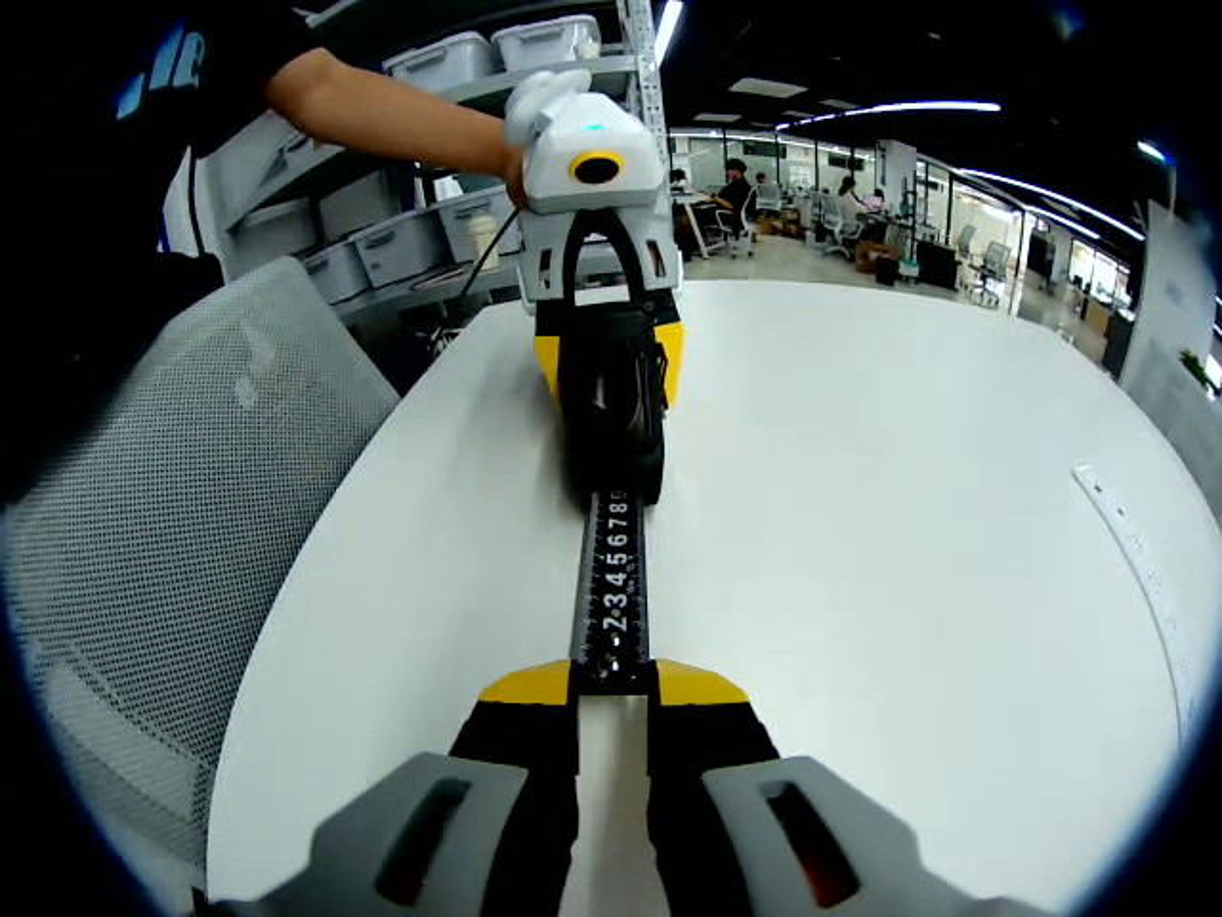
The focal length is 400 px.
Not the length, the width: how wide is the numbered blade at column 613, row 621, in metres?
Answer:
0.023
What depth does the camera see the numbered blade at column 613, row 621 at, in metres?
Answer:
0.130
